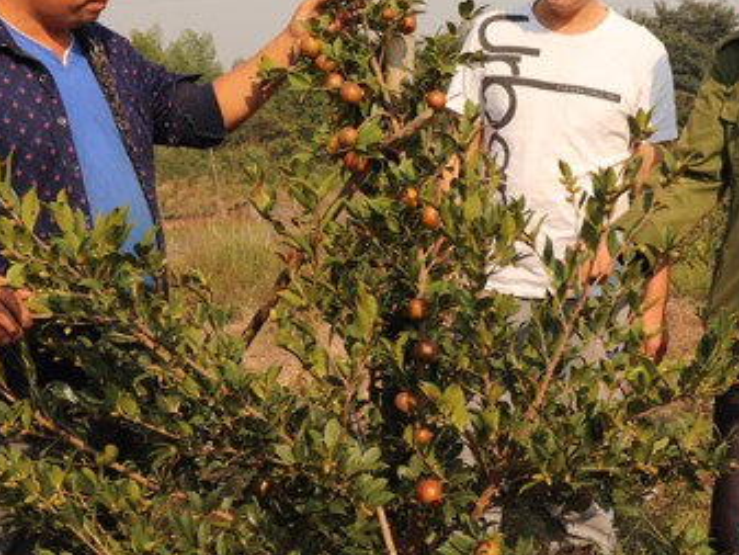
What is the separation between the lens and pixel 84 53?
2.65 meters

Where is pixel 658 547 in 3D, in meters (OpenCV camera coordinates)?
(0.92, 0.85, 3.60)

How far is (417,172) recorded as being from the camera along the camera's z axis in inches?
88.5

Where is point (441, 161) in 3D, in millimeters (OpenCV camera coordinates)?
(144, -231, 2230)

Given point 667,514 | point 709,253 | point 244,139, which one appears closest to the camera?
point 667,514

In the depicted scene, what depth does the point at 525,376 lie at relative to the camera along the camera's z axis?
2291 mm

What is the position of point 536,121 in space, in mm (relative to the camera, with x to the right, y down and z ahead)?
(487, -455, 3270)

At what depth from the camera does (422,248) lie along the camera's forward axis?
2.24 m

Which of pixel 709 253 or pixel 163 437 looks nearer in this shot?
pixel 163 437

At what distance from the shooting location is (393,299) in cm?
232

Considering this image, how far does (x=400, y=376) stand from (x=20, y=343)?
753mm

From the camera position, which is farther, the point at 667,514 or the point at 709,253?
the point at 709,253

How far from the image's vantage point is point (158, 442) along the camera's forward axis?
228 centimetres

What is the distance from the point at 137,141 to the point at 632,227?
1164mm

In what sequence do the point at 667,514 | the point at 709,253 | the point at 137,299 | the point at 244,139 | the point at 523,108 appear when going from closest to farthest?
1. the point at 137,299
2. the point at 523,108
3. the point at 667,514
4. the point at 709,253
5. the point at 244,139

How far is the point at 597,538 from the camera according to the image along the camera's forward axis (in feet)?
11.9

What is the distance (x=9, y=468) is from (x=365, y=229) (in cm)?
80

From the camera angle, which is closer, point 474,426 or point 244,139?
point 474,426

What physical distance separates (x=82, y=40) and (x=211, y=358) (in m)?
0.97

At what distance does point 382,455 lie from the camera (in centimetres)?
245

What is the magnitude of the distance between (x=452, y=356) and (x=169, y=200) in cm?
2303

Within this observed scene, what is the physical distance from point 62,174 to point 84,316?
513 millimetres

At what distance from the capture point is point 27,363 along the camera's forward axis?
7.20 feet
